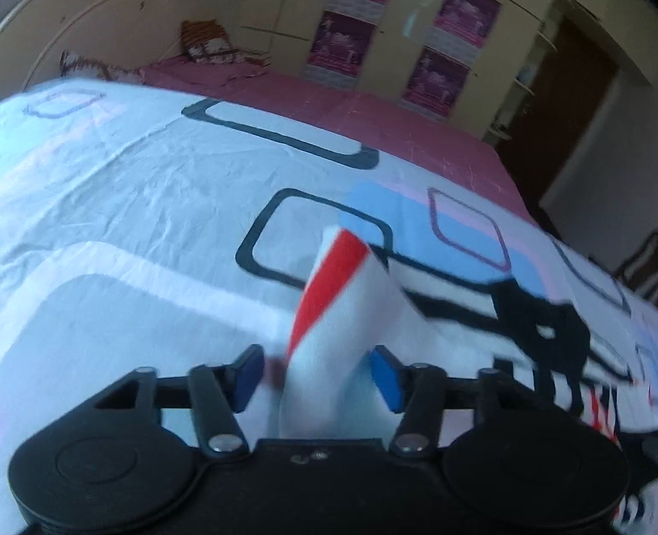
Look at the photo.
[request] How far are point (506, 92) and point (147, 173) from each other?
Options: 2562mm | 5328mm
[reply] 2562mm
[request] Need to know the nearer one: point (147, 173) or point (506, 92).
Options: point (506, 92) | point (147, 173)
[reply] point (147, 173)
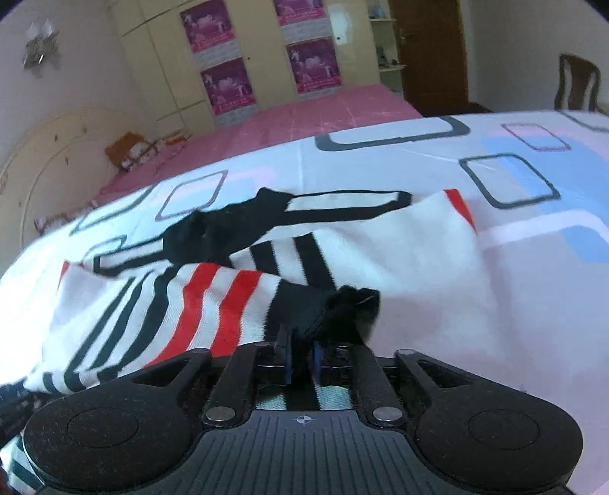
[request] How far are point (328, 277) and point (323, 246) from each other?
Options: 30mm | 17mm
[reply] 30mm
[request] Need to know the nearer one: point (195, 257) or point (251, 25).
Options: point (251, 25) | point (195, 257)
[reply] point (195, 257)
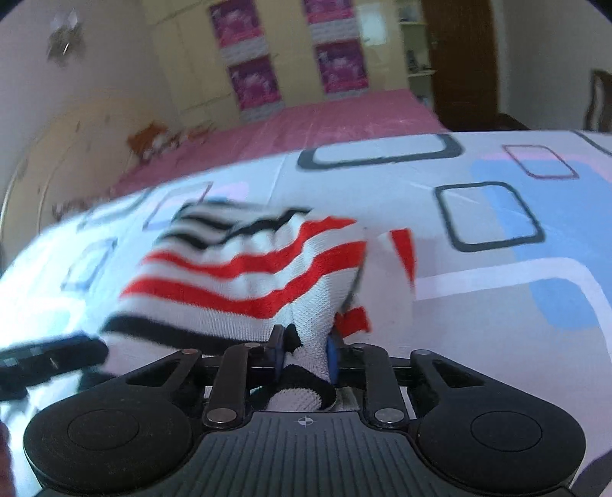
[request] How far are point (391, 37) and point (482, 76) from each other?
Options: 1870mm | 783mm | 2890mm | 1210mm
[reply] 1210mm
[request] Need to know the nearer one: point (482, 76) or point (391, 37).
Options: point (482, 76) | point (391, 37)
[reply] point (391, 37)
